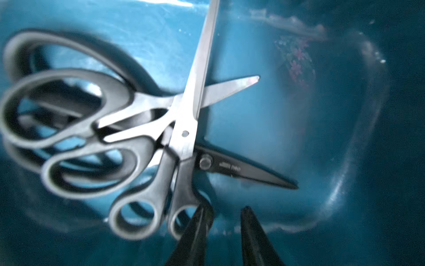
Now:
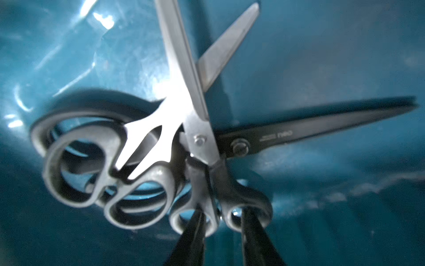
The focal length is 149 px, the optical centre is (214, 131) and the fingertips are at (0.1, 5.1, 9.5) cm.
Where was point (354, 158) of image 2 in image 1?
[261, 204]
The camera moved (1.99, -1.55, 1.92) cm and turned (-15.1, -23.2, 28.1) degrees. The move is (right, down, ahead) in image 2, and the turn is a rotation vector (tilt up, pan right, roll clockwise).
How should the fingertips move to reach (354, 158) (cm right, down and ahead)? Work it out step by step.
In image 1: (261, 204)
Lens distortion: small, but non-square pixels can throw off triangulation
Depth by eye: about 8.2 cm
Right of the camera = (x - centre x) * depth / focal length = (354 - 214) * 8.2 / 149 = 7.7 cm
Down from the camera = (y - centre y) * depth / focal length = (158 - 131) * 8.2 / 149 = 1.5 cm
Offset = (right, down, depth) - fingertips = (7.7, 1.5, 8.2) - (0.1, 5.1, 9.5) = (7.6, -3.6, -1.3) cm
Would the fingertips close on that exact spot? no
